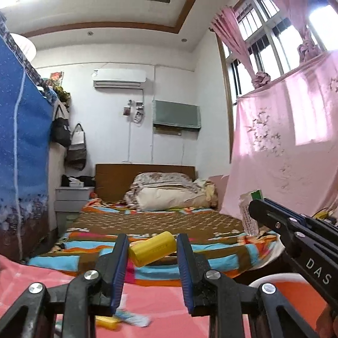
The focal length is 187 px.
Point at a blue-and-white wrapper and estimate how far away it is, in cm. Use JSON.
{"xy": [133, 317], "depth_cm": 22.1}
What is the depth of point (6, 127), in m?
0.811
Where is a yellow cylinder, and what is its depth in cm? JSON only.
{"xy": [153, 249], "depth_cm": 11.1}
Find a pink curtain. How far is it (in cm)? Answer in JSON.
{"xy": [296, 133], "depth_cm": 97.5}
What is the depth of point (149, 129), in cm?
260.4
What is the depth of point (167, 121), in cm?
255.1
